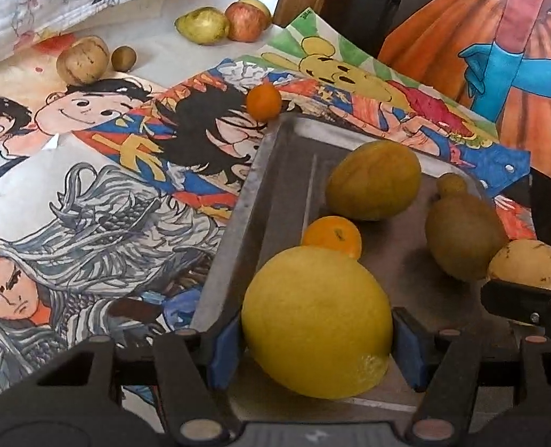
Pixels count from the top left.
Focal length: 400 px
For the spot at x=290, y=210 versus the spot at x=547, y=102, the deeper object is the spot at x=547, y=102.
For the spot at x=32, y=123 versus the spot at x=470, y=8, the deeper object is the spot at x=470, y=8.
For the spot at x=199, y=250 versus the spot at x=266, y=158, the deeper object is the spot at x=266, y=158.
From the lens, the spot at x=89, y=118 is about 0.272 m away.
The straight-line distance between the spot at x=470, y=8 and the spot at x=32, y=123 is 0.780 m.
